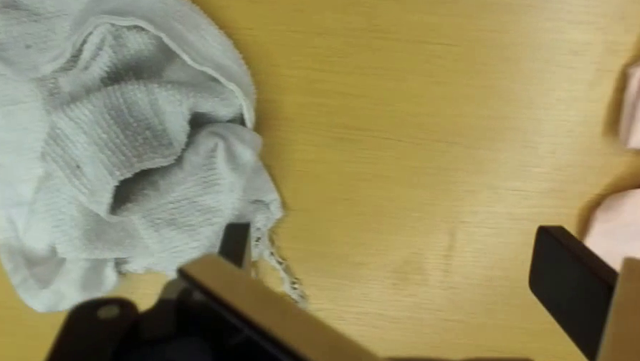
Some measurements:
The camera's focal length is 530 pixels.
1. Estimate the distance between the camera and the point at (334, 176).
42.7 centimeters
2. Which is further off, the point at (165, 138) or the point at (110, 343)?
the point at (165, 138)
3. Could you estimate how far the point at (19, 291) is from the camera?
46.4 centimeters
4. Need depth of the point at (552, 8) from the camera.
37.0 centimeters
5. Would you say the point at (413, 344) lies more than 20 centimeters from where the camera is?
yes
